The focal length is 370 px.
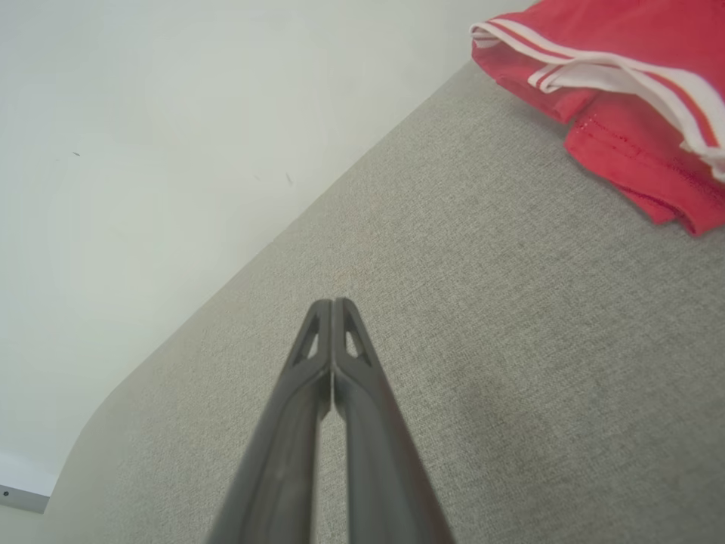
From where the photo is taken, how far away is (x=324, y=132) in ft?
1.762

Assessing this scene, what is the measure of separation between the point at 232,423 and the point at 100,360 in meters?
0.581

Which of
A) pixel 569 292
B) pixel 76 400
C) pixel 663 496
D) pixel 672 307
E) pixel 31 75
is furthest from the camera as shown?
pixel 76 400

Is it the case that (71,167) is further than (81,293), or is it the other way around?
(81,293)

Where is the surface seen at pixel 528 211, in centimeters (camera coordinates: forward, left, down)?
(21.6, -9.3, -3.4)

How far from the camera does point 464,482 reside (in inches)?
5.93

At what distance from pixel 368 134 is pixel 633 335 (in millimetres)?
467

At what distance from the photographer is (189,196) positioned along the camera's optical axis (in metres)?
0.556

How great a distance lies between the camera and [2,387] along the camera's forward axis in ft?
2.252

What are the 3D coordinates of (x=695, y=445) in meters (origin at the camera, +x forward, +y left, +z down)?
(0.114, -0.106, 0.055)

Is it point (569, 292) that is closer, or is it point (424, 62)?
point (569, 292)

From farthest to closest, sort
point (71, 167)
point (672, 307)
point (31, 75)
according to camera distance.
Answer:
point (71, 167), point (31, 75), point (672, 307)

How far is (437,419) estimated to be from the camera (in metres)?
0.175

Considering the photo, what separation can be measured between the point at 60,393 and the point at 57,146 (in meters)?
0.520

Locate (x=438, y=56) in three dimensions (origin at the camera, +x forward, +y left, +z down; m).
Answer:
(0.507, -0.098, -0.281)

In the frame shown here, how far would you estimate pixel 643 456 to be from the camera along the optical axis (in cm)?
12.1

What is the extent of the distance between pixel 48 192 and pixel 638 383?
27.48 inches

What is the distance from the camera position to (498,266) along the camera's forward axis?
20.7 cm

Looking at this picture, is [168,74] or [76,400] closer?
[168,74]

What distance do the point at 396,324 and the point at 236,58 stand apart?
42.8cm

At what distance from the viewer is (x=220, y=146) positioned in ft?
1.728

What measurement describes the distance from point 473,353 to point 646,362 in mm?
69

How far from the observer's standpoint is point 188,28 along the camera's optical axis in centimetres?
45.4
